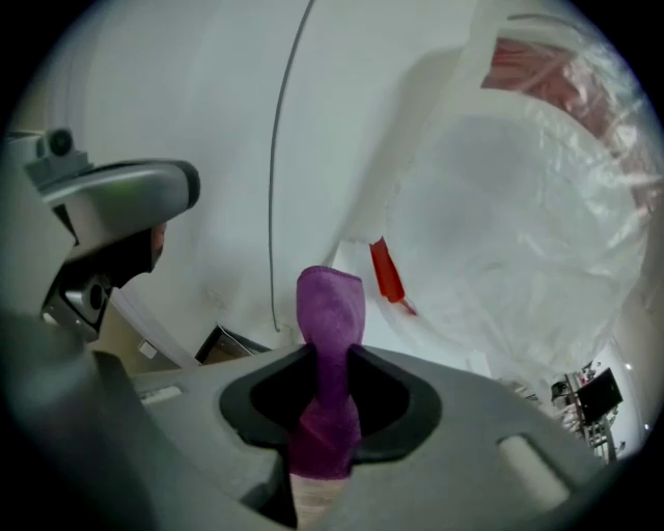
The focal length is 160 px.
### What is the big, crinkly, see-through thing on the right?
A clear plastic bag

### Next, the distance between the cloth at column 330, row 311 and point column 358, row 306.
0.9 inches

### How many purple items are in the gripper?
One

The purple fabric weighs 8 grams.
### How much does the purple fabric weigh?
8 grams

### Is it the case that the cloth at column 330, row 311 is closer to the camera than point column 350, row 119? Write 1 for yes and 0 for no.
1

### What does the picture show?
A gripper holds a piece of purple fabric near a white surface, with a small red object and a clear plastic bag nearby.

### how much deeper in the frame is point column 379, row 135 than point column 339, row 361
3.8 inches

